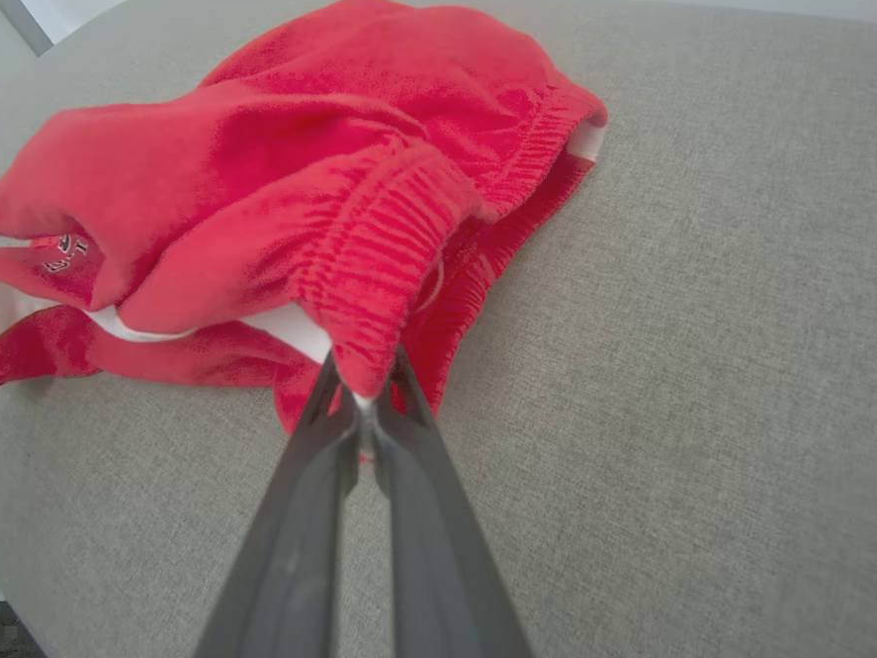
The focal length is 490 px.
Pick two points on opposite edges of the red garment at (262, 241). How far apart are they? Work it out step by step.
Real span ≈ 15.3 cm
Edges: (244, 385), (290, 23)
Span in pixels = √((290 - 244)² + (385 - 23)²) = 365 px
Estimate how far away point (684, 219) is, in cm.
18.7
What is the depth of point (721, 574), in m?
0.131
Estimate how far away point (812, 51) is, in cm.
23.1
